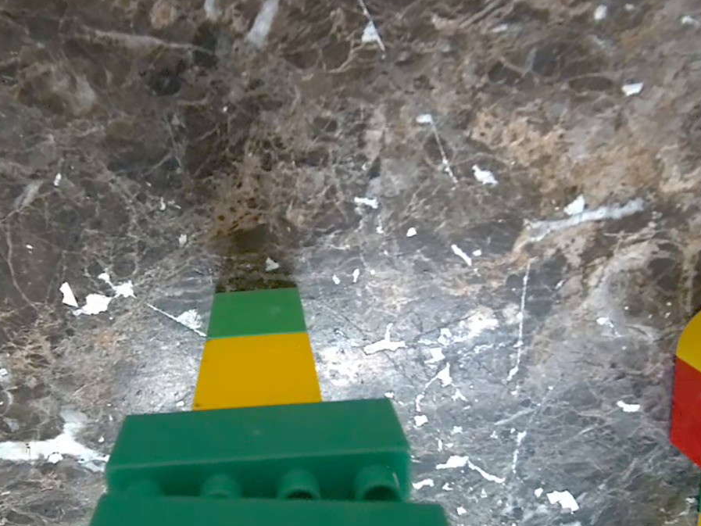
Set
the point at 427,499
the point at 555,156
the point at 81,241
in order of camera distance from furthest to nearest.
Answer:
1. the point at 427,499
2. the point at 555,156
3. the point at 81,241

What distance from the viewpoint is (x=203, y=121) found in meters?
0.17

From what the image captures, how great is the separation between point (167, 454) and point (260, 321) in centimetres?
7.0

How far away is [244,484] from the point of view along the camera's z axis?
0.337ft

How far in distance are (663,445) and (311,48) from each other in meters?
0.21

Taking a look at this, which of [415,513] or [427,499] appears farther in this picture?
[427,499]

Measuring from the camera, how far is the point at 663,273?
0.22 m

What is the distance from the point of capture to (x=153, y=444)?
0.343 feet

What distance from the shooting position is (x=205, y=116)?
17.3cm

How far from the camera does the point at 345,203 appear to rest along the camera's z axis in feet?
0.62

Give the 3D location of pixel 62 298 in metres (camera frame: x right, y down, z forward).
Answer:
(-0.107, 0.012, 0.180)

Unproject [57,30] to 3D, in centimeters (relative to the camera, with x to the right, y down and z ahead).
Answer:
(-9.4, -6.9, 15.7)

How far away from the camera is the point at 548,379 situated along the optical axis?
8.86 inches

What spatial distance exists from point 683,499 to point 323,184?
0.685 ft

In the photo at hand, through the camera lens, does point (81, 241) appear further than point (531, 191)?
No

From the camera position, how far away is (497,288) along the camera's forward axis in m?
0.21

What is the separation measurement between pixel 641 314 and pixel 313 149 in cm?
14.1

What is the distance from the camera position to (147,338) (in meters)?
0.19

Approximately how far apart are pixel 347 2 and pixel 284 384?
0.374 feet

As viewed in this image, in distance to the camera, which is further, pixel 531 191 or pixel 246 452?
pixel 531 191

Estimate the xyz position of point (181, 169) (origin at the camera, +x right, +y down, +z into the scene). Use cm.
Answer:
(-5.9, -3.0, 17.6)

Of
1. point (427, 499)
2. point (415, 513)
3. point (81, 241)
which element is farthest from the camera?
point (427, 499)

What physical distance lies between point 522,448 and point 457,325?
6.3cm
